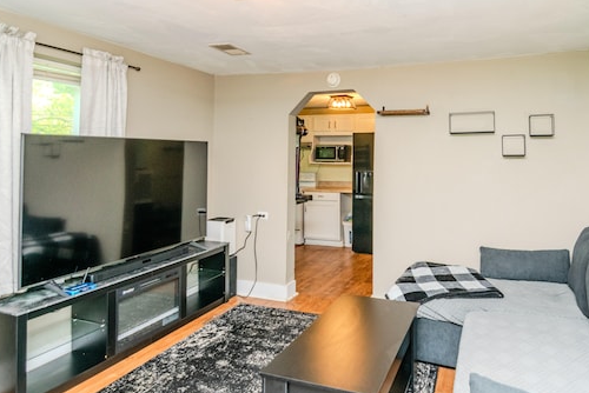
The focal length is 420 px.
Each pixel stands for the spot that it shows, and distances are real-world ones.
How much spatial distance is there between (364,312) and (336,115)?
561 centimetres

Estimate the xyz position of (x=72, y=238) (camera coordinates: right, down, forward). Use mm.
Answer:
(-1477, 282, 2893)

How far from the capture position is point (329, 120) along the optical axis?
7714 millimetres

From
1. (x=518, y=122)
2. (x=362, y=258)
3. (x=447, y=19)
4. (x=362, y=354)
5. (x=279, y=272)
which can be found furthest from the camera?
(x=362, y=258)

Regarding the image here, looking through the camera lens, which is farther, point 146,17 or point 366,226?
point 366,226

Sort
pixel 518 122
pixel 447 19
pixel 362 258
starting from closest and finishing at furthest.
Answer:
pixel 447 19 → pixel 518 122 → pixel 362 258

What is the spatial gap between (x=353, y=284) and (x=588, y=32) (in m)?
3.44

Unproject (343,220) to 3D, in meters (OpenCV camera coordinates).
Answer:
(0.90, 0.44, 7.56)

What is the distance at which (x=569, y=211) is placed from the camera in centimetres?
347

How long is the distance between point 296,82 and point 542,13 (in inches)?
96.3

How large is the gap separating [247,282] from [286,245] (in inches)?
25.4

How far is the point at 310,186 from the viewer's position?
26.8 ft

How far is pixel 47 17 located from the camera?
300 centimetres

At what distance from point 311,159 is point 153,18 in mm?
5272

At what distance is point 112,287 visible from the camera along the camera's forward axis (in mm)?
3002

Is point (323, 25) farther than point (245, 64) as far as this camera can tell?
No

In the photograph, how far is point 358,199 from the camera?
6.81 m

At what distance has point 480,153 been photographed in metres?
3.78

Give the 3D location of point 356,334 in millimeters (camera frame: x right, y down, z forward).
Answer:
(328, 732, 2175)

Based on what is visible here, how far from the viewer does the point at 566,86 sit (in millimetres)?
3466

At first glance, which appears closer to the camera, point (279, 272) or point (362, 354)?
point (362, 354)

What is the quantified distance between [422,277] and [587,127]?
1897 mm

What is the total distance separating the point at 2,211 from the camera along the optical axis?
275 cm
